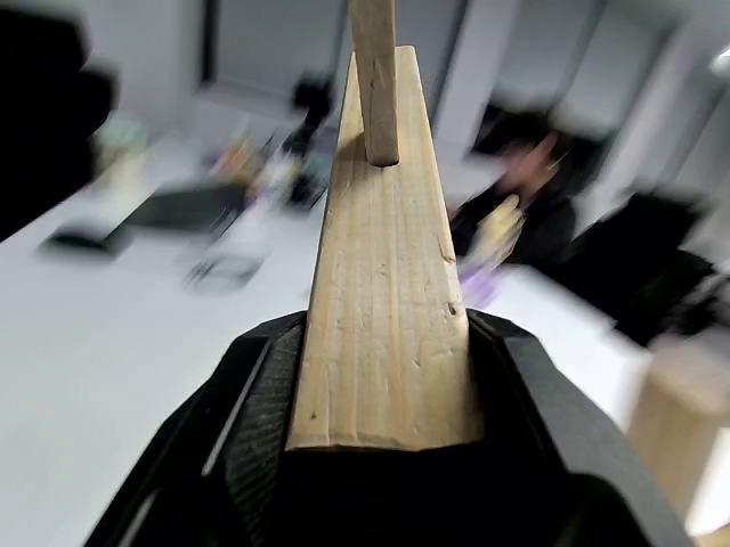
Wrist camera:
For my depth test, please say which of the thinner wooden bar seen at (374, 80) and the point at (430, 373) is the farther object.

thinner wooden bar seen at (374, 80)

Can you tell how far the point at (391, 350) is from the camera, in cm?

7.9

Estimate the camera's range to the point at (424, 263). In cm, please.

9.6

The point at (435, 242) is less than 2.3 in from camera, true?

nope

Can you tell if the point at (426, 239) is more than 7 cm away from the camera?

yep

